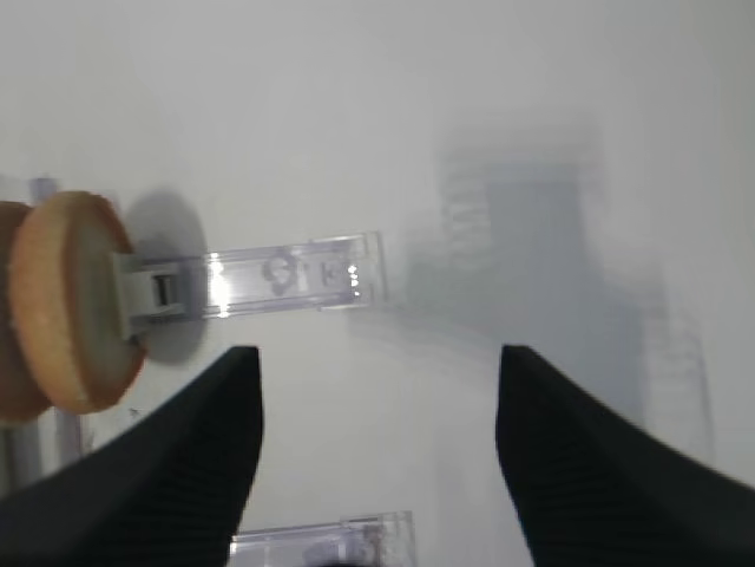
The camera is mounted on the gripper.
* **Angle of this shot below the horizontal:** 87°
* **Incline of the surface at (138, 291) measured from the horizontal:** 22°
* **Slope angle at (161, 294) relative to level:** 87°
